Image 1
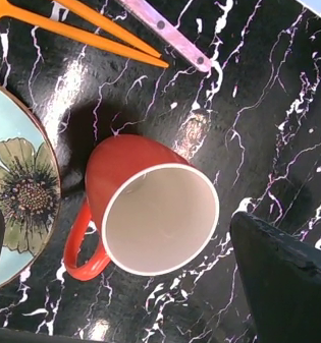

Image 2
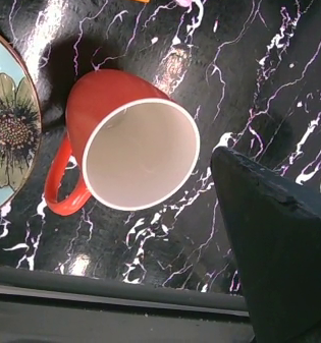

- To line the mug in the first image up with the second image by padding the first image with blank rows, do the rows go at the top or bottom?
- bottom
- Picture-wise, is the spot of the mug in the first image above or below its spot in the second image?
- below
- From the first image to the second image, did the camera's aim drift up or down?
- down
